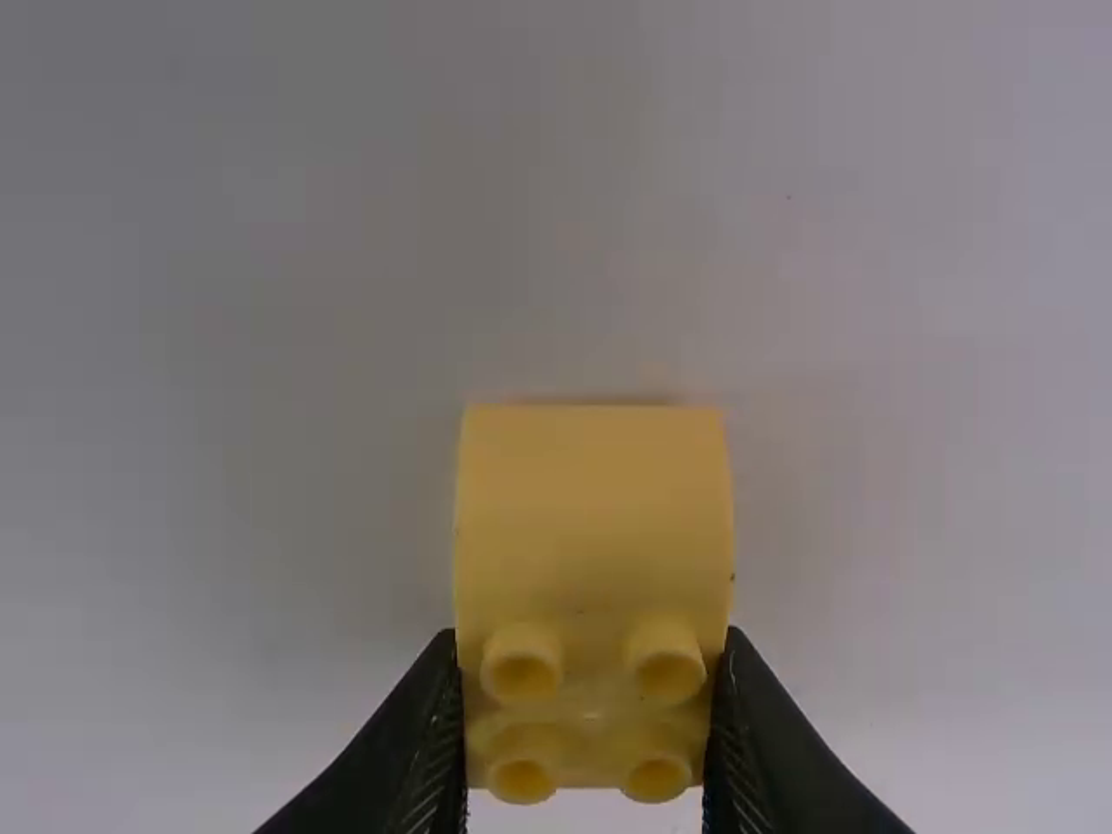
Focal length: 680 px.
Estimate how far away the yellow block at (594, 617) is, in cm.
8.6
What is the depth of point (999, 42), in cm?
7.9
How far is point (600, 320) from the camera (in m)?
0.085
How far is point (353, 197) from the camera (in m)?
0.075
